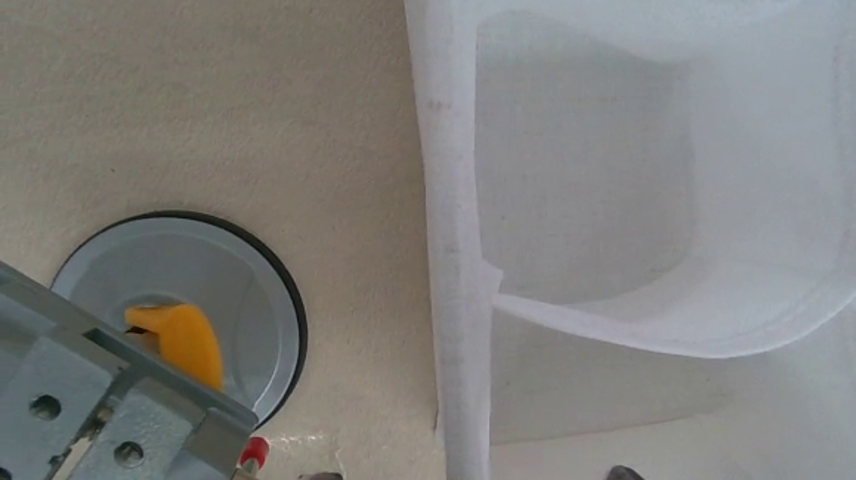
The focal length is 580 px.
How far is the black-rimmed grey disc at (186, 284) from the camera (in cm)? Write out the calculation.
Physical size ~ 6.9 cm
Edge pixels: (102, 229), (304, 361)
Size in pixels = sqrt((304 - 102)**2 + (361 - 229)**2) = 241 px
Distance from the camera = focal length * physical size / size in pixels = 580 * 6.9 / 241 = 16.6 cm
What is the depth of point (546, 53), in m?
0.172
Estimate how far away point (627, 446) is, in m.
0.181
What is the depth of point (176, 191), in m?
0.169
